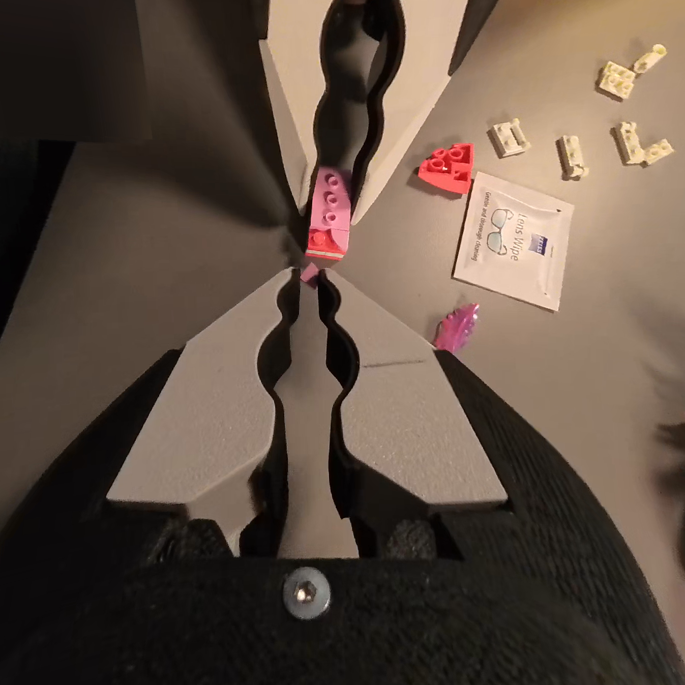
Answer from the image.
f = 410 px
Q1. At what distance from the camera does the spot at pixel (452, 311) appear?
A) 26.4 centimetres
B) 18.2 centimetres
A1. B

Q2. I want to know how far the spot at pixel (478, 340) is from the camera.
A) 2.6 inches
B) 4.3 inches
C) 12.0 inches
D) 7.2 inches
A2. D

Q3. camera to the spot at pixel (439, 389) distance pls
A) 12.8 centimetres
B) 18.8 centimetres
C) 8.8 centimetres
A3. C

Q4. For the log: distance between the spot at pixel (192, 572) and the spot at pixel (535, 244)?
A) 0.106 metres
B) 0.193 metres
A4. B

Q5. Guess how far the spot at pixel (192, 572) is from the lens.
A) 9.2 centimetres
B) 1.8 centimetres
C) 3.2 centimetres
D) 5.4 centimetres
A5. D

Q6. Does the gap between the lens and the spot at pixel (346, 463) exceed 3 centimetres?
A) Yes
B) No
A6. A

